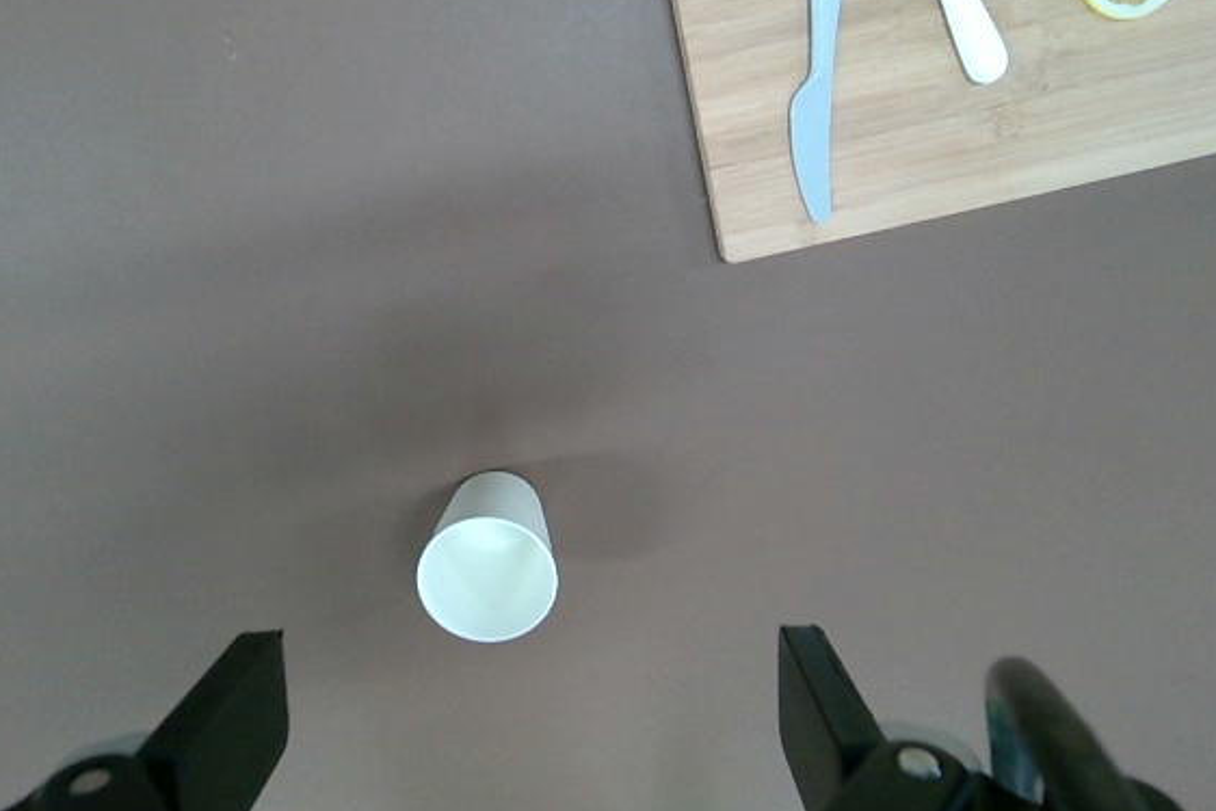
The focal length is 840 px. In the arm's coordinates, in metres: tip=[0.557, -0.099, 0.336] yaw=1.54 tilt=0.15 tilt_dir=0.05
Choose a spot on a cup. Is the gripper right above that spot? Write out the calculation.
Cup: at (487, 572)
Where the gripper would land: (554, 284)
Error right in the picture ≈ -0.043 m
Error up in the picture ≈ -0.164 m
Picture right, in the arm's axes = (cos(yaw), sin(yaw)) = (cos(1.54), sin(1.54)) = (0.031, 1.000)
Picture up, in the arm's axes = (-sin(yaw), cos(yaw)) = (-1.000, 0.031)
Move = error right × picture right + error up × picture up = -0.043 × (0.031, 1.000) + (-0.164) × (-1.000, 0.031) = (0.163, -0.048) m
Goal = tip + move = (0.557, -0.099) + (0.163, -0.048) = (0.720, -0.147) m
Distance to move = √(0.163² + (-0.048)²) = 0.170 m
Lined up (within 0.02 m)? 0.170 ≥ 0.02, so no
